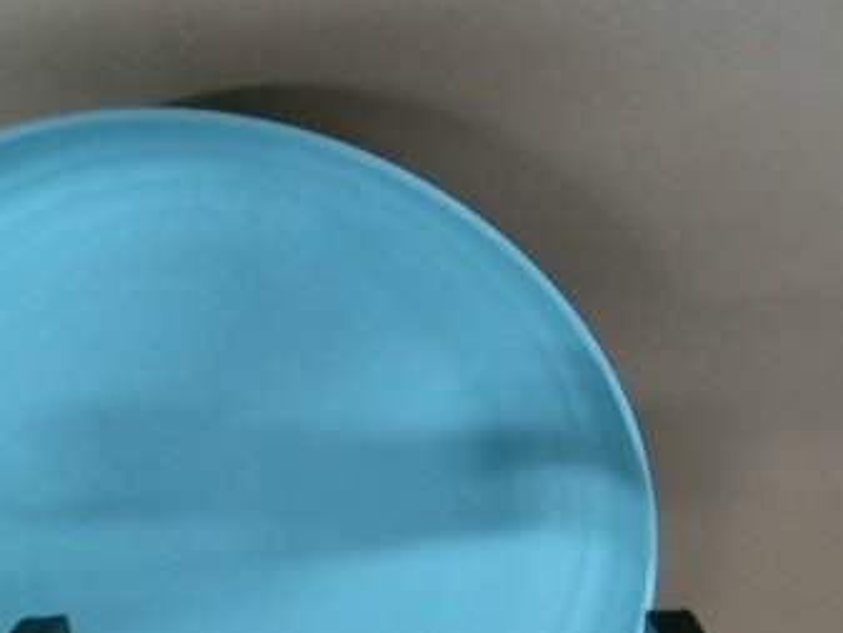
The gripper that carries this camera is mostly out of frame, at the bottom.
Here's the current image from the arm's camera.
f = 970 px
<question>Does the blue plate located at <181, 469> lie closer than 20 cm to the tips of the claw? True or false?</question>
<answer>True</answer>
